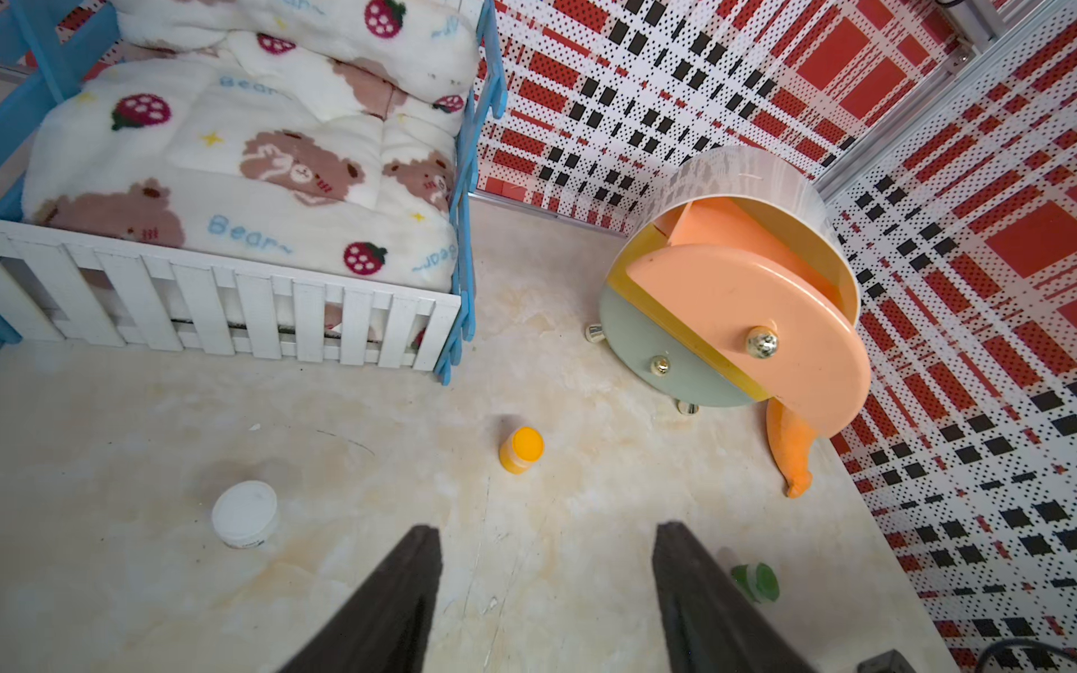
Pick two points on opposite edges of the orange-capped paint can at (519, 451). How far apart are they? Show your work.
Actual size ≈ 4.2 cm
Opposite edges: (504, 467), (538, 433)
Size in the image = √((538 − 504)² + (467 − 433)²) = 48 px
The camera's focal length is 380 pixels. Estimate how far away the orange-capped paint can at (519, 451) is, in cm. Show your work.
Distance from the camera = focal length × actual size / size in the image = 380 × 4.2 / 48 = 33.2 cm
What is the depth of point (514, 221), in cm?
56.6
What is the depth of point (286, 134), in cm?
31.8
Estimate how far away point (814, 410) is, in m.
0.311
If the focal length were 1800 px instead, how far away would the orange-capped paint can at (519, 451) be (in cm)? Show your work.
Distance from the camera = focal length × actual size / size in the image = 1800 × 4.2 / 48 = 157.5 cm
